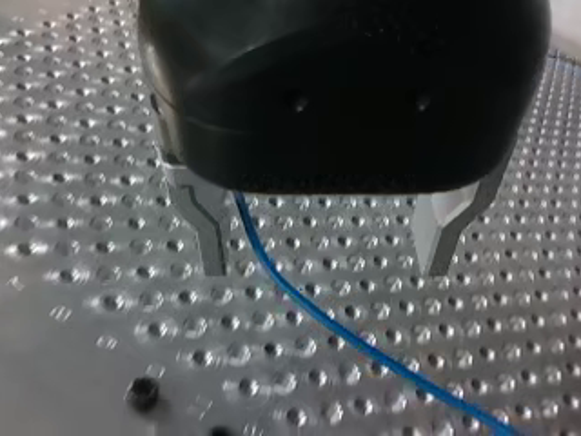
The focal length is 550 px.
Prompt: Which is farther from the spot the photo was taken from, the surface at column 512, row 375 or the surface at column 138, row 95?
Response: Between the surface at column 512, row 375 and the surface at column 138, row 95, the greater distance from the camera belongs to the surface at column 138, row 95.

Prompt: Find the real distance, not the image one, between the surface at column 541, row 273 and the surface at column 512, row 375. Roughly is fine.
Response: distance from the surface at column 541, row 273 to the surface at column 512, row 375 is roughly 86 mm

Prompt: How far away does the surface at column 541, row 273 sit from the point where this was shot? Roughly is fine.
Response: The distance between the lens and the surface at column 541, row 273 is 305 mm.

Prompt: How far into the scene is the surface at column 345, row 326, counting from the camera? Roughly is fine.
Response: The surface at column 345, row 326 is at a depth of 232 mm.

Prompt: From the camera's viewpoint, is the surface at column 33, row 333 closer in than the surface at column 567, row 336?
Response: Yep

Prompt: Give me the range from the camera to the surface at column 44, row 227. Roughly is fine.
Response: The distance between the camera and the surface at column 44, row 227 comes out to 222 mm.

Prompt: How far is the surface at column 567, row 336 away from the surface at column 44, row 227? Roughly is fine.
Response: The Euclidean distance from the surface at column 567, row 336 to the surface at column 44, row 227 measures 245 mm.

